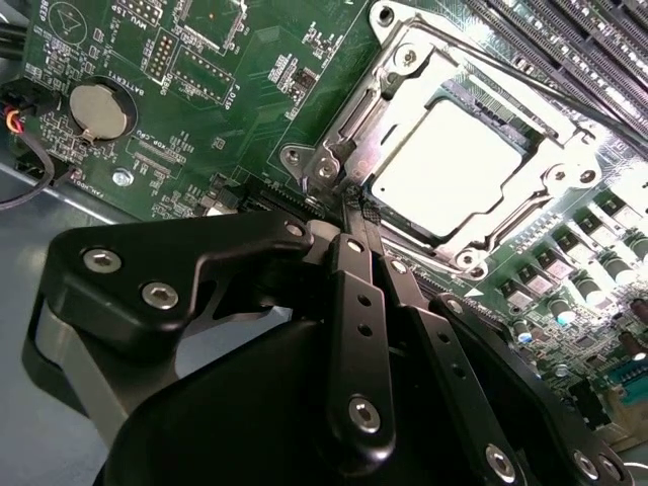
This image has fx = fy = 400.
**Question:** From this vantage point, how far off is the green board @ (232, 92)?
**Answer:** Around 13.9cm.

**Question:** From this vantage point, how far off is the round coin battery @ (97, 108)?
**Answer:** Around 13.9cm.

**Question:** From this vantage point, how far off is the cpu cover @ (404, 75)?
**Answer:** Around 12.7cm.

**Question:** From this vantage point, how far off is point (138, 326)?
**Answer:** Around 6.6cm.

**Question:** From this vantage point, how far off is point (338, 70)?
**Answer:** Around 13.2cm.

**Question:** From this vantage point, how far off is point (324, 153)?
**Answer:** Around 14.3cm.

